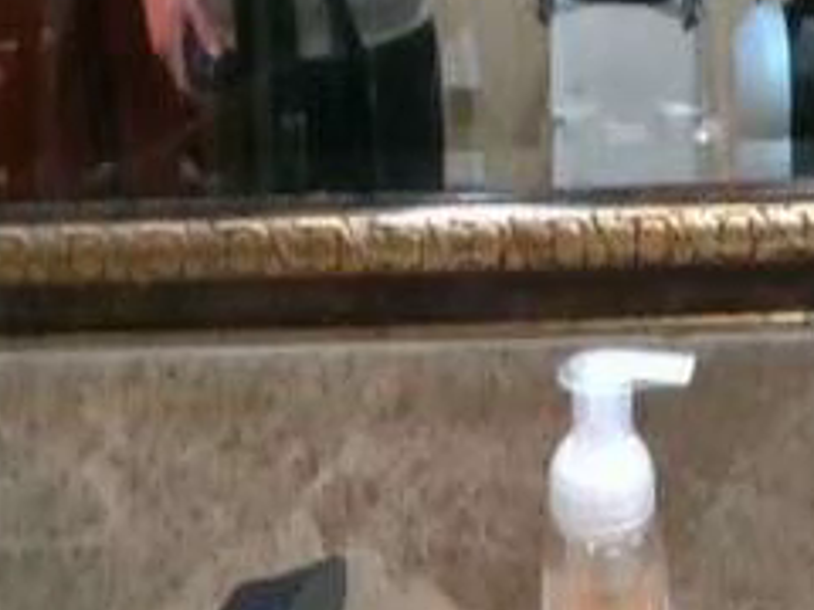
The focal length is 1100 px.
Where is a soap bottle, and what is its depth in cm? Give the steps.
Position in the image: (602, 591)
Edges: (549, 530), (658, 538)
Size in the image = √((658 - 549)² + (538 - 530)²) = 109 px
Physical size ≈ 4.2 cm
Depth = focal length × physical size / size in the image = 1100 × 4.2 / 109 = 42.4 cm
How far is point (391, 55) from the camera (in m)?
1.561
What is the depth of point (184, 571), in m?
0.564
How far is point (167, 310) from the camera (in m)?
0.541
